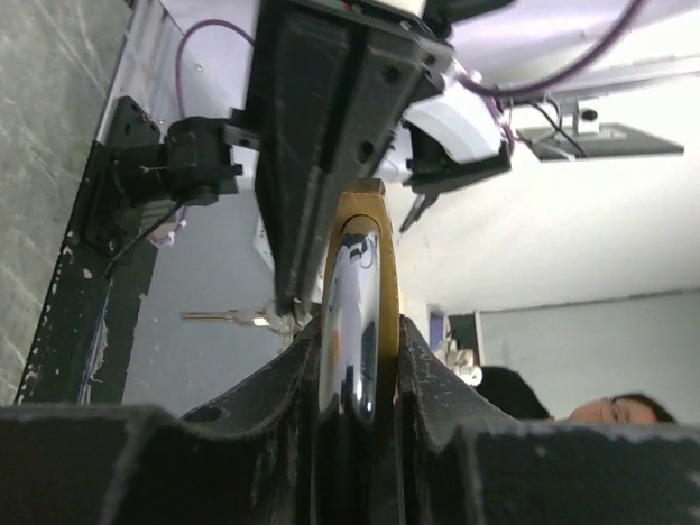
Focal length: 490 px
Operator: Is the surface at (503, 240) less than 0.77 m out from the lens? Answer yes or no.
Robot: No.
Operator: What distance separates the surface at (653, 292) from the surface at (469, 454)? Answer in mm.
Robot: Approx. 3036 mm.
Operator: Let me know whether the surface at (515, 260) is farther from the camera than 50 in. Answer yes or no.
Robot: Yes.
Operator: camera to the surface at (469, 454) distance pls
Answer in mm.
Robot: Approx. 32 mm.
